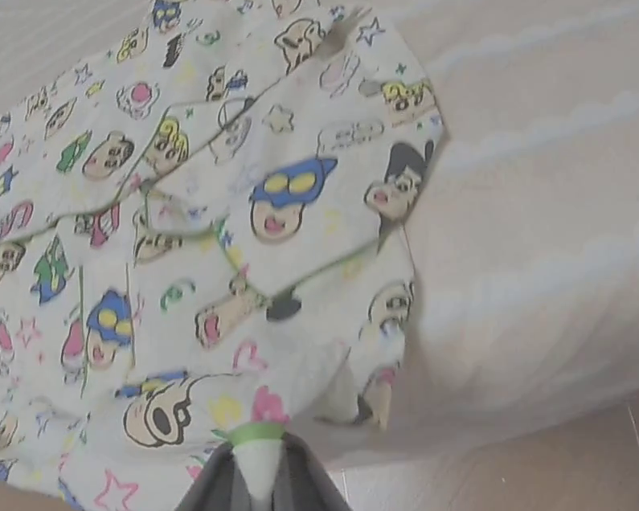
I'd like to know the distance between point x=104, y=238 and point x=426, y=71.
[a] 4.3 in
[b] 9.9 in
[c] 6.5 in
[b]
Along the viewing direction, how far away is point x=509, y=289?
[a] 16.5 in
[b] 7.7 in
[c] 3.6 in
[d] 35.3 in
[b]
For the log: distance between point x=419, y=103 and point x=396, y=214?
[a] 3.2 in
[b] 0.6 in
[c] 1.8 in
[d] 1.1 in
[a]
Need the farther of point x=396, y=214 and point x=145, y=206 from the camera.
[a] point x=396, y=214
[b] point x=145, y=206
[b]
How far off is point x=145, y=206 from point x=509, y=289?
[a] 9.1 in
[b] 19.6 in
[a]
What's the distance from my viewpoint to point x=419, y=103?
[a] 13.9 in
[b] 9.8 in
[b]
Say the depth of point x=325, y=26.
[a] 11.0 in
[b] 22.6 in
[a]
